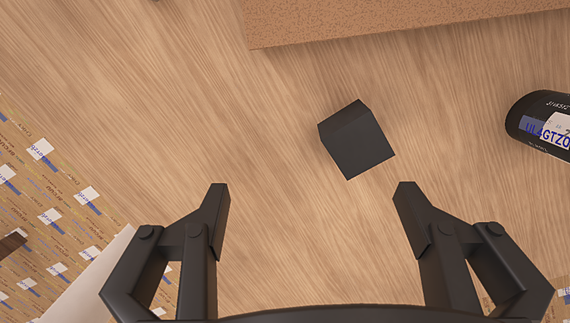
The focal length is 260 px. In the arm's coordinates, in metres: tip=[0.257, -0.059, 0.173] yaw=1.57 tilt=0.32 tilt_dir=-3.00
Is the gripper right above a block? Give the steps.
Block: at (354, 139)
Spot straight below the gripper: (304, 109)
Offset right in the image ≈ 0.036 m
Offset up in the image ≈ -0.013 m
Image right, in the arm's axes = (cos(yaw), sin(yaw)) = (cos(1.57), sin(1.57)) = (0.001, 1.000)
Image up, in the arm's axes = (-sin(yaw), cos(yaw)) = (-1.000, 0.001)
Move = offset right * image right + offset up * image up = 0.036 * (0.001, 1.000) + (-0.013) * (-1.000, 0.001) = (0.013, 0.036) m
Goal = tip + move = (0.257, -0.059) + (0.013, 0.036) = (0.270, -0.023) m
Length of the move = sqrt(0.013^2 + 0.036^2) = 0.038 m
Lined up (within 0.02 m)? 0.038 >= 0.02, so no
